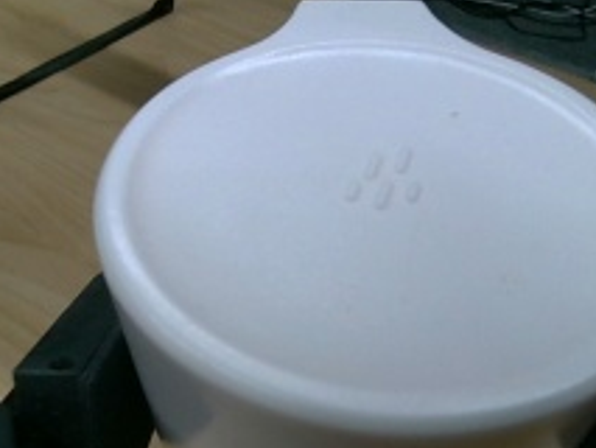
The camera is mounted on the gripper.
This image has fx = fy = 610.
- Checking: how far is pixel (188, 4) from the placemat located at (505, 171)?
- I don't see any placemat in this image.
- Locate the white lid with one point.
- (387, 267)
